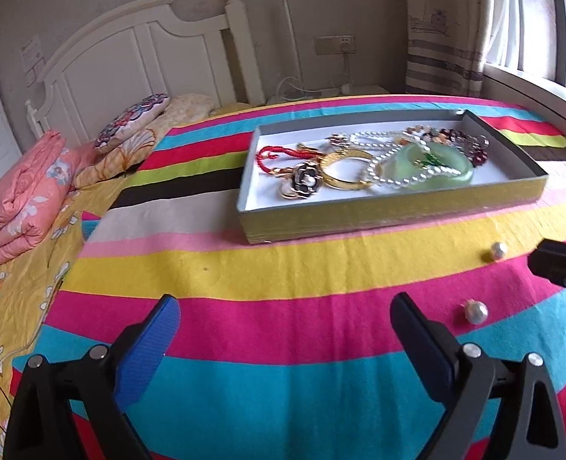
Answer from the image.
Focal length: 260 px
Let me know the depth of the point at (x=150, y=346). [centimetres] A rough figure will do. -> Close to 8 cm.
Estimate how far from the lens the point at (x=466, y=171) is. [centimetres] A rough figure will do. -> Maybe 19 cm.
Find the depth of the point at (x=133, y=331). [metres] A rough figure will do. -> It's roughly 0.08 m from the lens.
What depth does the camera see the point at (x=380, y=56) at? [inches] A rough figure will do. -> About 36 in from the camera.
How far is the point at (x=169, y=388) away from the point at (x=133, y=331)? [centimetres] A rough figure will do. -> Around 7 cm, point to point.
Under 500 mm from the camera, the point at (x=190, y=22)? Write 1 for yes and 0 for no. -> 0
